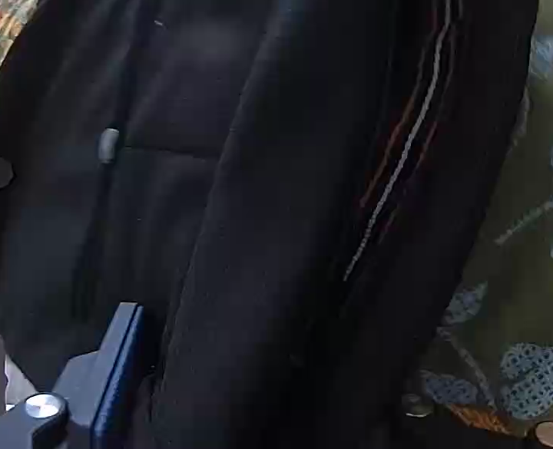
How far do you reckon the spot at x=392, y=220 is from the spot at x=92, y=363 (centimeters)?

7.3

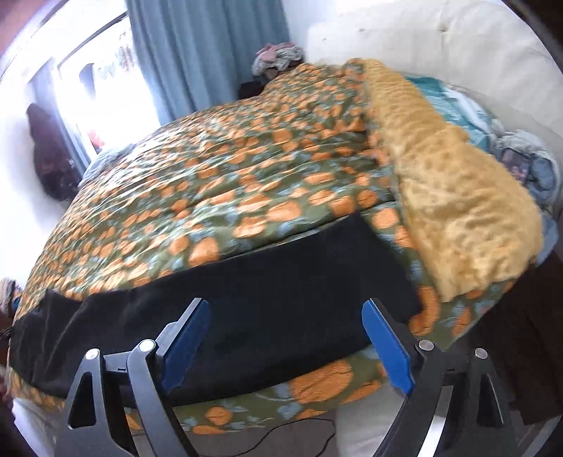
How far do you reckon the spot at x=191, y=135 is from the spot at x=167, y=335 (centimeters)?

102.5

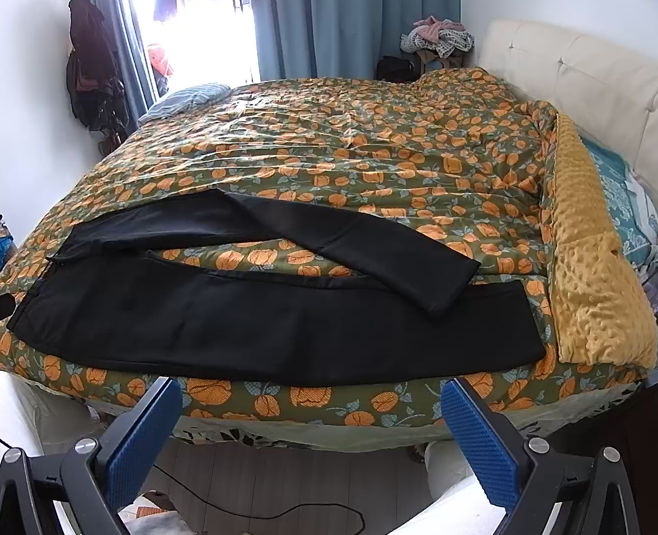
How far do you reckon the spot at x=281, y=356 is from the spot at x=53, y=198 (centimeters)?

255.5

